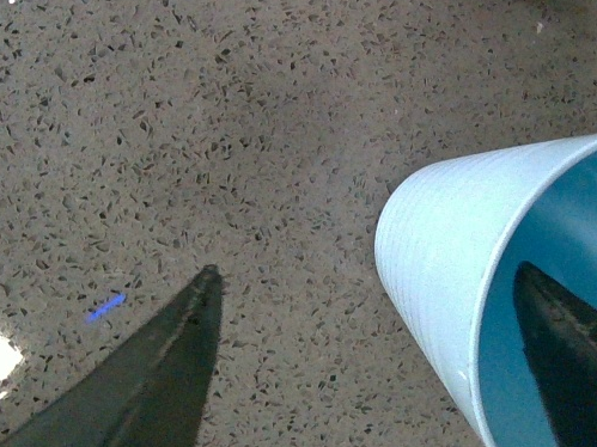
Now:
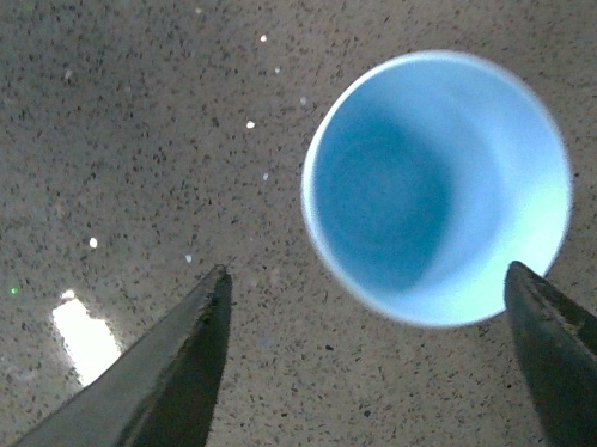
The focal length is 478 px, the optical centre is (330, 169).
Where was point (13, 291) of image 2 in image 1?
out of view
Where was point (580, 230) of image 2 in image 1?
out of view
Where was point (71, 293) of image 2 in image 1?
out of view
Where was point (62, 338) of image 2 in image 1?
out of view
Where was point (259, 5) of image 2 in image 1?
out of view
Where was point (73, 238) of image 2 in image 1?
out of view
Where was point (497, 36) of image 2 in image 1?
out of view
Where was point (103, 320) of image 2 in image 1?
out of view
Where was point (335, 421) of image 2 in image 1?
out of view
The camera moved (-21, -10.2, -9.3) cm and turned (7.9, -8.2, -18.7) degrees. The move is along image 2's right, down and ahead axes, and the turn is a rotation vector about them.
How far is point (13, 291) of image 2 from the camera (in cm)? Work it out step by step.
In image 1: out of view, so can't triangulate
Depth ≈ 21.1 cm
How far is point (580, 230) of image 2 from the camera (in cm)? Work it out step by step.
In image 1: out of view, so can't triangulate
Depth ≈ 24.0 cm
